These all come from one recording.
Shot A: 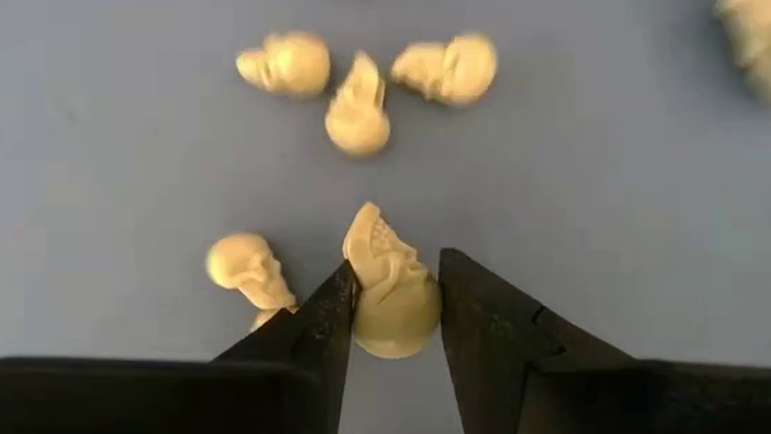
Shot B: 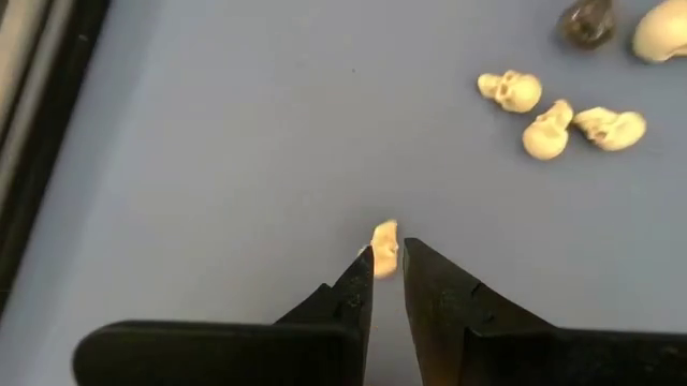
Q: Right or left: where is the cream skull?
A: Right
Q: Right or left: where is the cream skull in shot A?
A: Left
